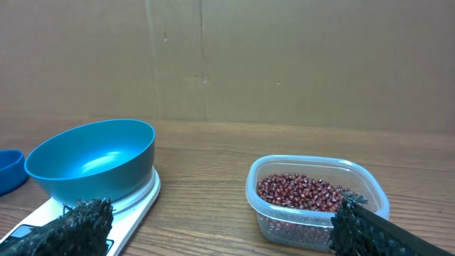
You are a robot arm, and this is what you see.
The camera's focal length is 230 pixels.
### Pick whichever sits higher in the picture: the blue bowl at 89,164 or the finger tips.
the blue bowl at 89,164

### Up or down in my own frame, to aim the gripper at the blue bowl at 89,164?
down

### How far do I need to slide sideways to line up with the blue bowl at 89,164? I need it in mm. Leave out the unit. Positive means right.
-230

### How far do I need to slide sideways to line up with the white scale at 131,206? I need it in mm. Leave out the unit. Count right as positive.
-133

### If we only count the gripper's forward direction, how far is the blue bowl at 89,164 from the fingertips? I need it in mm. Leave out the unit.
250

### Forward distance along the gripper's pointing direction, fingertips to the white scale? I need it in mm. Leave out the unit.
174

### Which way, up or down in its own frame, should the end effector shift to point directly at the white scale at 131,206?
down

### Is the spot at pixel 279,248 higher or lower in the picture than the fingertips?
lower

